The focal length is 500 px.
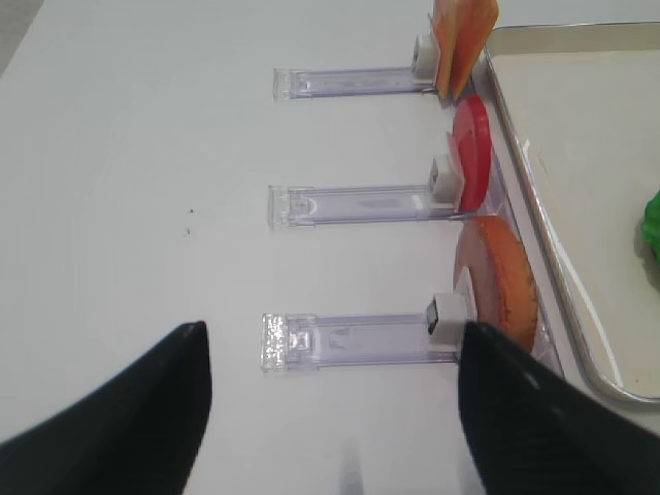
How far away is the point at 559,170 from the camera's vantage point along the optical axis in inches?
16.35

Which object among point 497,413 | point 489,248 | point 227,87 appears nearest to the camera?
point 497,413

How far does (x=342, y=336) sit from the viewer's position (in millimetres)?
335

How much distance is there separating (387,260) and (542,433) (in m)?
0.286

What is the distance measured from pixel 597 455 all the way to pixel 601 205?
0.373 meters

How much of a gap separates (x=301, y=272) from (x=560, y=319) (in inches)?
7.05

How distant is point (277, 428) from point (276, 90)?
0.310 m

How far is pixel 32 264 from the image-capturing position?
14.74 inches

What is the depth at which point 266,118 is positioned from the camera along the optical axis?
0.462m

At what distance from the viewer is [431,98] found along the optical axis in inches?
18.56

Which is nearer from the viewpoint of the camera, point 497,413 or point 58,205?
point 497,413

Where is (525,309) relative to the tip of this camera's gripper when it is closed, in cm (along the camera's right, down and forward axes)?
(9.2, 1.3, 12.2)

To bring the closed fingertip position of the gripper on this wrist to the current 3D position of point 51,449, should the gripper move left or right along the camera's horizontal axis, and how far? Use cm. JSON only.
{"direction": "left", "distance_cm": 3.9}

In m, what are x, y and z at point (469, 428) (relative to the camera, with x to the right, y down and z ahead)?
(0.033, 0.049, 0.122)

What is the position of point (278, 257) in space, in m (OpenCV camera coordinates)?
(-0.039, 0.024, 0.373)

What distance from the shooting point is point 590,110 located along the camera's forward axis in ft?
1.490

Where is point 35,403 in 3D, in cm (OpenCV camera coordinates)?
(-18.2, 11.0, 31.4)

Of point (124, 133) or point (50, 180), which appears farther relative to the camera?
point (124, 133)

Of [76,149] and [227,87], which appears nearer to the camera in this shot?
[76,149]

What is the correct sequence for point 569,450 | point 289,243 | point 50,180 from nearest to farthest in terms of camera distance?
point 569,450 → point 289,243 → point 50,180

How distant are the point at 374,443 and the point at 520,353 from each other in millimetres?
223

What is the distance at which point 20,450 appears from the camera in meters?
0.068

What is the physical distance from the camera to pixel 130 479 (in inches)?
3.34

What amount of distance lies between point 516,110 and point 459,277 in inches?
8.67

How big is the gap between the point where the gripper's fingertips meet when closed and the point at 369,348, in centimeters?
21.7

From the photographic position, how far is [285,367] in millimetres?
324

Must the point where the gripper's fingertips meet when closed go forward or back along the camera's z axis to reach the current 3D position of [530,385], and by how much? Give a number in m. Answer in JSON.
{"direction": "back", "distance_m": 0.032}
